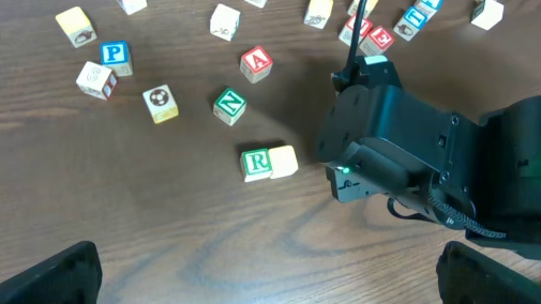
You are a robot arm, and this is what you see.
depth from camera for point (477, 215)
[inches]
8.4 inches from the camera.
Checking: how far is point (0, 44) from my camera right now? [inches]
It's 15.9 inches away.
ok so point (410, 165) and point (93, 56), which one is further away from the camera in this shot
Point (93, 56) is deeper.
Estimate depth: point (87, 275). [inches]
Point (87, 275) sits about 3.6 inches away.
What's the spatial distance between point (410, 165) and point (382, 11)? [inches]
The distance is about 15.7 inches.
